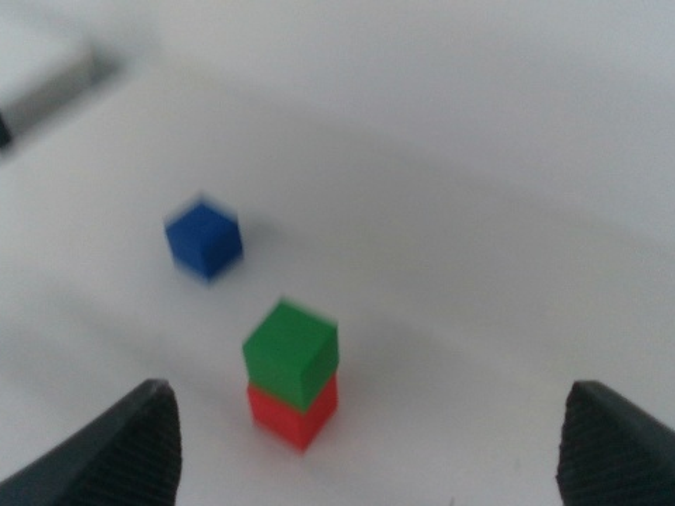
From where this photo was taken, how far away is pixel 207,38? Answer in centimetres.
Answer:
82.8
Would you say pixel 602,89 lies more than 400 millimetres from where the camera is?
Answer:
Yes.
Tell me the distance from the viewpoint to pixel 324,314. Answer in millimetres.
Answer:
599
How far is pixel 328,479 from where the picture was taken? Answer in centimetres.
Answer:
48.9
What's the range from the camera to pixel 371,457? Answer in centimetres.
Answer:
50.1
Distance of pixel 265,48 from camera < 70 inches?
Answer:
Yes.
